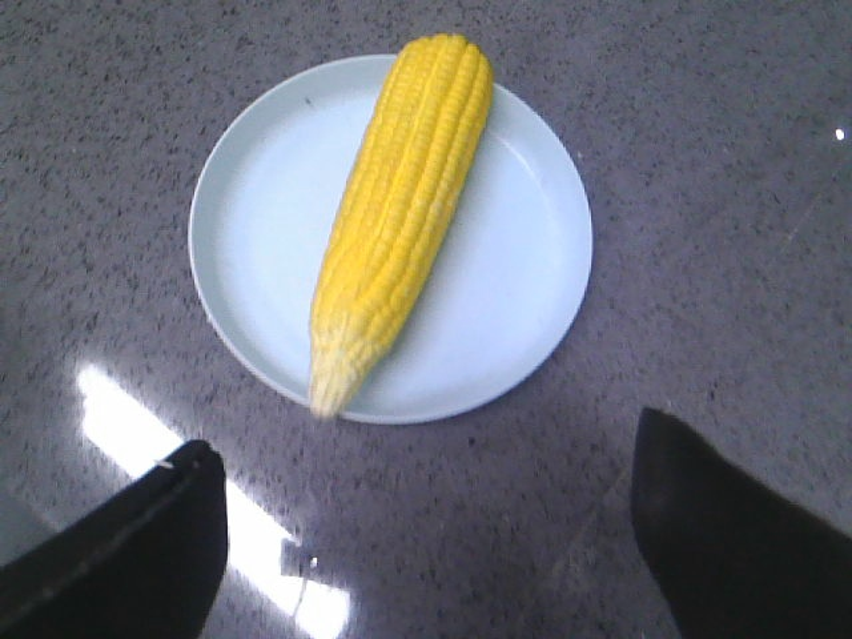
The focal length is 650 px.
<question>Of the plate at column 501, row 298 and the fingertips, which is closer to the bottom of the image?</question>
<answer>The fingertips are nearer the bottom of the image than the plate at column 501, row 298.</answer>
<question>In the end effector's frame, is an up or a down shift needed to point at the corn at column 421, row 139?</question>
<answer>The gripper should go up.</answer>
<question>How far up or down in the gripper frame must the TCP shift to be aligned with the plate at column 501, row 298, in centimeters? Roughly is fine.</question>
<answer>Move 4 cm down.</answer>
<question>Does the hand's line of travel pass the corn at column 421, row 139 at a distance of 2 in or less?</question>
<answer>Yep</answer>
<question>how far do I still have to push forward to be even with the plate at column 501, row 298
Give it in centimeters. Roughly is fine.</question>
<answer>20 cm more.</answer>
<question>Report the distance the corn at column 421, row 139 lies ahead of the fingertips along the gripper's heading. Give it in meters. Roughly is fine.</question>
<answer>0.19 m in the pointing direction.</answer>
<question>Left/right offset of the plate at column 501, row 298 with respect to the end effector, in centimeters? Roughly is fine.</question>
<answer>3 cm to the right, roughly.</answer>
